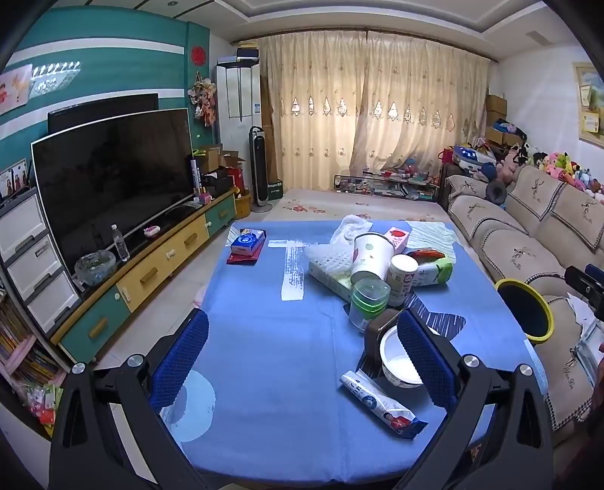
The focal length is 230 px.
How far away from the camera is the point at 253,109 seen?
7.539ft

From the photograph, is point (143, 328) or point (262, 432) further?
point (143, 328)

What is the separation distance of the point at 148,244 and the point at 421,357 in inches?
62.95

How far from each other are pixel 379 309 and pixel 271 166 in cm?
279.8

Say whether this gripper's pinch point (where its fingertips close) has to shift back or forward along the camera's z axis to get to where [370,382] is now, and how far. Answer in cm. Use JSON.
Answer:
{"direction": "forward", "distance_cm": 12.3}

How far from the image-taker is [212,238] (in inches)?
81.50

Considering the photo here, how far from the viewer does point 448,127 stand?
7.212 feet

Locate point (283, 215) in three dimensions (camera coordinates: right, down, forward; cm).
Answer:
(-14.9, -29.3, 204.5)

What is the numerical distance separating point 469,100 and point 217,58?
123.16 inches

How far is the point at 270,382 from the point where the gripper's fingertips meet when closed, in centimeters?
20.2

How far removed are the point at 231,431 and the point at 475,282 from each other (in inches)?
21.26

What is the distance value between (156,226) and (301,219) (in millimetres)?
1172

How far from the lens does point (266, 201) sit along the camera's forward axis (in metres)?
2.675

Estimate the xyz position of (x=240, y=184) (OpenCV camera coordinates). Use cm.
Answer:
(-65.2, -70.2, 242.6)

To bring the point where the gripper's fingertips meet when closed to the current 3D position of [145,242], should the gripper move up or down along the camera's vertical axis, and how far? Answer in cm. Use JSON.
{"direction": "up", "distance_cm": 7.2}

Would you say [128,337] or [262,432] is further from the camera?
[128,337]

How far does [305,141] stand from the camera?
9.105ft

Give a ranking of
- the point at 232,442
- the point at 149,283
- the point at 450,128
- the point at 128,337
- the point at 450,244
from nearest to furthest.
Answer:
the point at 232,442, the point at 450,244, the point at 128,337, the point at 149,283, the point at 450,128

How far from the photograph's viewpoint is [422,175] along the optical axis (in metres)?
2.436

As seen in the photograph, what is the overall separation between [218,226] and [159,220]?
58.5cm

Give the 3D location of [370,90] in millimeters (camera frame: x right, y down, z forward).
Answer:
(855, -1938, 2270)

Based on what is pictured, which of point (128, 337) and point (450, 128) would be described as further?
point (450, 128)

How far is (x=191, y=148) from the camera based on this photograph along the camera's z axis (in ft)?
6.025

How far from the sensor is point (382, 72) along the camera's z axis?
6.848ft

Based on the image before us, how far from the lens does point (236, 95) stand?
2138mm

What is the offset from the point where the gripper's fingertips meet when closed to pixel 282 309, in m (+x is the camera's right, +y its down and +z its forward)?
(-0.030, 0.069, 0.253)

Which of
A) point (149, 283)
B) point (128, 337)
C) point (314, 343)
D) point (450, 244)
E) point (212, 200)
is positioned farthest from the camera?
point (212, 200)
